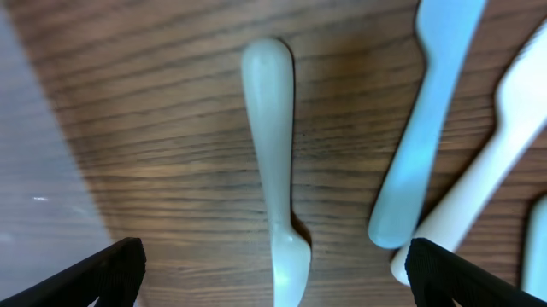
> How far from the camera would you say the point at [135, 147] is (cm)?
15.0
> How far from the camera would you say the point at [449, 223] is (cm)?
13.8
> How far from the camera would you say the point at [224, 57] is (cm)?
12.6
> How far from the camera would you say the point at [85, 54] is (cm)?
13.4
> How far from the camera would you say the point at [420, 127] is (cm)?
12.5
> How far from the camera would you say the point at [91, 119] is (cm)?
14.7
